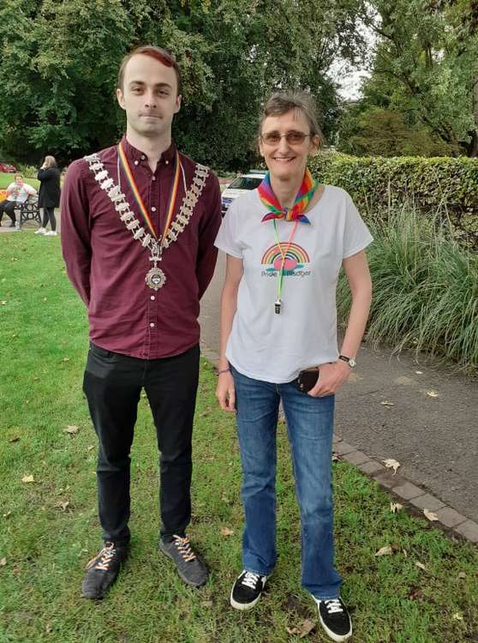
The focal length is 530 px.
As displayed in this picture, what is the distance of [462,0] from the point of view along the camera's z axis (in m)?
6.84

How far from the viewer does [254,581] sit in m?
2.49

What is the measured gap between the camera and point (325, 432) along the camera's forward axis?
2.13 meters

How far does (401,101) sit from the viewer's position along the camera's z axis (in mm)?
23250

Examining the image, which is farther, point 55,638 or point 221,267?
point 221,267

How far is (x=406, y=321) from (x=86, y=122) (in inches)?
1002

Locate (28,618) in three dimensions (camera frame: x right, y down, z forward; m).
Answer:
(-0.96, 1.36, 2.42)

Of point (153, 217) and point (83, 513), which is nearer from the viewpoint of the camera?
point (153, 217)

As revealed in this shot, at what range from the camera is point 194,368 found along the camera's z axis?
246 cm

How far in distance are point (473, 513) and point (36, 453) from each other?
2.91 meters

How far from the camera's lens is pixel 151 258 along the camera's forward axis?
2.21 metres

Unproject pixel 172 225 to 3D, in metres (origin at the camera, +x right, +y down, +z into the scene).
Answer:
(-0.28, -0.41, 2.26)

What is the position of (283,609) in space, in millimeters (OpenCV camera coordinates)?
(205, 1338, 2453)

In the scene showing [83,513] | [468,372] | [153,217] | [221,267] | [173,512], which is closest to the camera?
[153,217]

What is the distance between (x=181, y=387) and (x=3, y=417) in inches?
98.9

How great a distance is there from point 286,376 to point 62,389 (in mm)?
3317

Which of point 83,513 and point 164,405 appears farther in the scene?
point 83,513

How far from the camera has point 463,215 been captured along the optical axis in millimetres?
6617

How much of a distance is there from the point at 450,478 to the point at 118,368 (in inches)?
94.9

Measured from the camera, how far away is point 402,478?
350cm

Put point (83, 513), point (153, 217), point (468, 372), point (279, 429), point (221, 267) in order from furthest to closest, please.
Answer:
point (221, 267)
point (468, 372)
point (279, 429)
point (83, 513)
point (153, 217)

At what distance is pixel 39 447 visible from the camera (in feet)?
12.5

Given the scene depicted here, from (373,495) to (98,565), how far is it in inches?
66.5
